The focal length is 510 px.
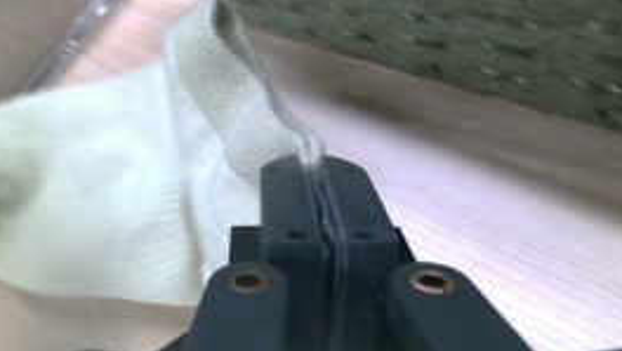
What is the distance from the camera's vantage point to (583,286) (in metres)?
0.137

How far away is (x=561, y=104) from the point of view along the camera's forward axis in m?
0.154

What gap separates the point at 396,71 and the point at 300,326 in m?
0.131

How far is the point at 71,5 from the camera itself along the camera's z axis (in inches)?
12.15

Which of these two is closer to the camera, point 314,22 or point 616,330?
point 616,330

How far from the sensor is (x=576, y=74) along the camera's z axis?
0.141 m

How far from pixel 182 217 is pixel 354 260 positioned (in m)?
0.112

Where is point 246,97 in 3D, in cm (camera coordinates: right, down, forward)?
(-1.8, -2.1, 13.5)

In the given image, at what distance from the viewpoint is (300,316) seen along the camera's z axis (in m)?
0.079

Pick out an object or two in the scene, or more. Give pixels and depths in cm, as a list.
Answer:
- ribbed cuff (241, 97): 13.6 cm

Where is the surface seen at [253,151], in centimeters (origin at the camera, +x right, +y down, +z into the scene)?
(-1.5, -0.6, 12.7)

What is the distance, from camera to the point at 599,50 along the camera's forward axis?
0.426 feet

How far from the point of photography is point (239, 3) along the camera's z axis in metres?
0.219

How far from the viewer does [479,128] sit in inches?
6.63

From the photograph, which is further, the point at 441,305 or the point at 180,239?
the point at 180,239

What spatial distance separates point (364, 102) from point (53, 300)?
5.80 inches

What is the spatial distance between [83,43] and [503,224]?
24.6 cm

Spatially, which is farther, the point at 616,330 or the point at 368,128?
the point at 368,128
